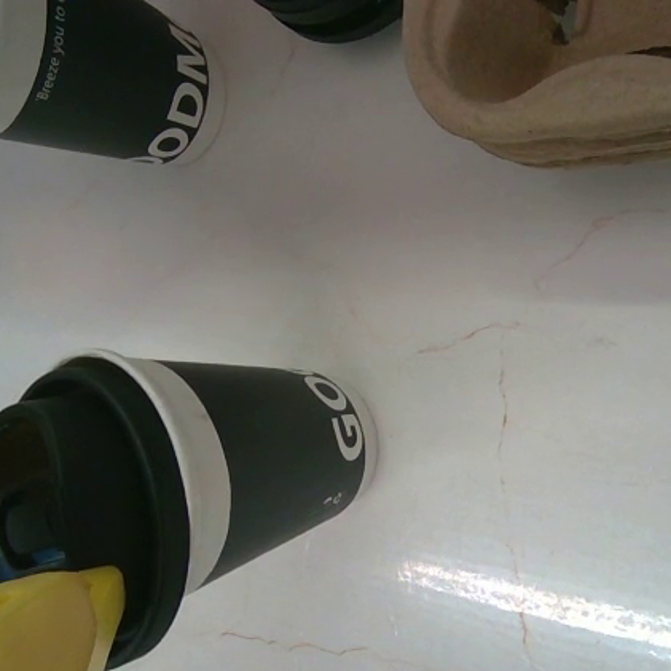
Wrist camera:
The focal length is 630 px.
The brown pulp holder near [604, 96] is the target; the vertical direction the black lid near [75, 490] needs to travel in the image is up.
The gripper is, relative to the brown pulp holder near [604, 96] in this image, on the left.
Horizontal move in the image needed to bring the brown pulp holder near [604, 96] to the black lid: left.
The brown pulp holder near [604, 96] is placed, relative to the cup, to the right in this shot.
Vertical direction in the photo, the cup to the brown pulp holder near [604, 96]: up.
